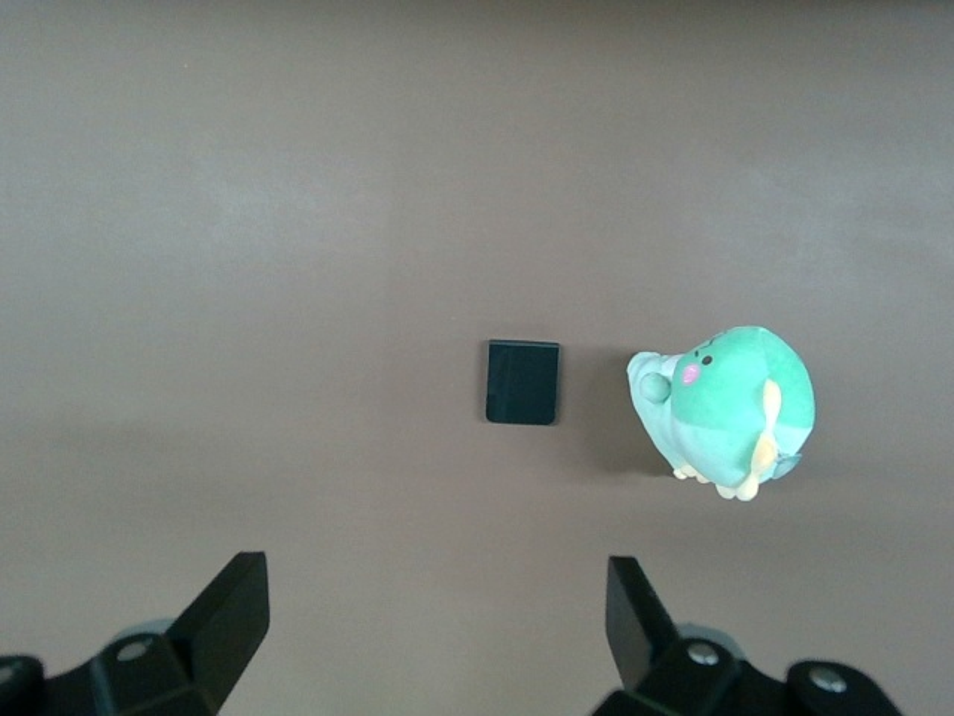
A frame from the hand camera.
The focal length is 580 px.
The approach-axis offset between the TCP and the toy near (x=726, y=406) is 0.26 m.
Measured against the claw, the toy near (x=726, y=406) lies right.
